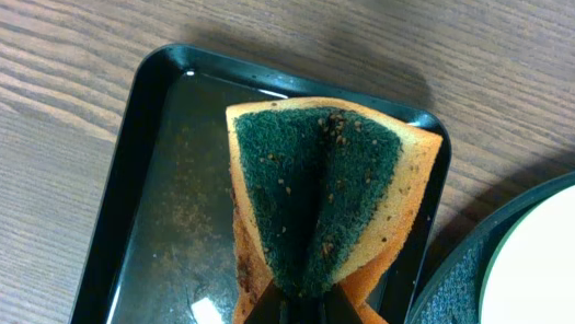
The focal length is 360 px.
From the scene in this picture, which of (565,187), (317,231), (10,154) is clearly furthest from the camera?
(10,154)

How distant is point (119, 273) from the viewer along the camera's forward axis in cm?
23.6

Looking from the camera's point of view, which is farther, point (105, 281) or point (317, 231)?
point (105, 281)

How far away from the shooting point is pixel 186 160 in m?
0.238

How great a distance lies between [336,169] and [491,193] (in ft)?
0.657

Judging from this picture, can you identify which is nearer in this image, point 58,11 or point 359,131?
point 359,131

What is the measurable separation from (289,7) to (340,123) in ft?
0.590

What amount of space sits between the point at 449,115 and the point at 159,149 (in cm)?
19.7

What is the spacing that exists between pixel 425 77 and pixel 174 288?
221mm

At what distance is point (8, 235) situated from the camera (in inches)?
9.59

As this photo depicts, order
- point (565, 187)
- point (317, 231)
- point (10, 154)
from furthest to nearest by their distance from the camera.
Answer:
1. point (10, 154)
2. point (565, 187)
3. point (317, 231)

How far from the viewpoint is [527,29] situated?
240 mm

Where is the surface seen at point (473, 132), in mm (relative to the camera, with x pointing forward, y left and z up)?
(240, -129, 20)

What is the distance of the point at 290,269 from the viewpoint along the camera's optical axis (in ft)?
0.258

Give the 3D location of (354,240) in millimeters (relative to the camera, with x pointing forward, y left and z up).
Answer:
(81, -15, -18)

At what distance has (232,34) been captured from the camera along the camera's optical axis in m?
0.243

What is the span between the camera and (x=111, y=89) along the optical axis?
0.800ft

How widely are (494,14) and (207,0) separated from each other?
0.650 ft

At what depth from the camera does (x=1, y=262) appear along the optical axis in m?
0.243

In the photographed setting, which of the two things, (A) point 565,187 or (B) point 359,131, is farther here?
(A) point 565,187

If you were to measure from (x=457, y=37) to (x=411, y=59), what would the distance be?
0.118 ft

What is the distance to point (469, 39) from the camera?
24.1cm

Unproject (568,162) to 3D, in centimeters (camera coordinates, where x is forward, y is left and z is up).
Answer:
(23.8, -19.8, 0.0)
